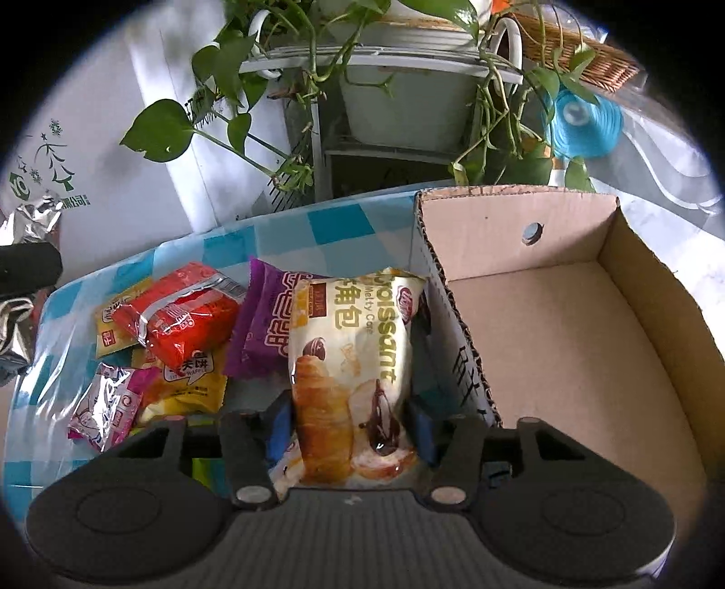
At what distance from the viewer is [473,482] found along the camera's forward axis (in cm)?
5.8

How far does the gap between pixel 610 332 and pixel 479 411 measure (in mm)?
160

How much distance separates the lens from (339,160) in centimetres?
64.2

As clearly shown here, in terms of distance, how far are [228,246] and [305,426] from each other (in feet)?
0.790

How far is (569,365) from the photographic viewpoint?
7.47 inches

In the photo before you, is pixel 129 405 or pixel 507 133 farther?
pixel 507 133

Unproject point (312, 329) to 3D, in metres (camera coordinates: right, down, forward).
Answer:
(-0.015, 0.007, 0.128)

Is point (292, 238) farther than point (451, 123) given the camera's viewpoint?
No

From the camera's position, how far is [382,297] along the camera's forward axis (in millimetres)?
129

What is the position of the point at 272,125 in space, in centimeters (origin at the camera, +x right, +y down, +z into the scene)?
(-11.9, -27.5, 44.0)

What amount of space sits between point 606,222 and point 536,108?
0.430 ft

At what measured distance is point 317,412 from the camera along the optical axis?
0.383 ft

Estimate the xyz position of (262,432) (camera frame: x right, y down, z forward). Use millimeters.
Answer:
(-24, 34, 86)

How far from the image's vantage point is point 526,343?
0.203 metres

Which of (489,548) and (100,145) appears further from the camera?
(100,145)

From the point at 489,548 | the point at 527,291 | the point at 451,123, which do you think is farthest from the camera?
the point at 451,123

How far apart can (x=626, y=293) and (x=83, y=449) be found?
1.460 feet

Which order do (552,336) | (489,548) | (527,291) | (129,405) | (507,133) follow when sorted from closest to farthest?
(489,548)
(129,405)
(552,336)
(527,291)
(507,133)

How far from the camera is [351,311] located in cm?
12.8

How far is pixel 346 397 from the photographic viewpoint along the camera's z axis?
117mm

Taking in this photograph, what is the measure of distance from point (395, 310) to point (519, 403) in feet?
0.374

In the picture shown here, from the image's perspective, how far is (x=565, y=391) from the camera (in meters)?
0.179

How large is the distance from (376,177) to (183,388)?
2.156 ft
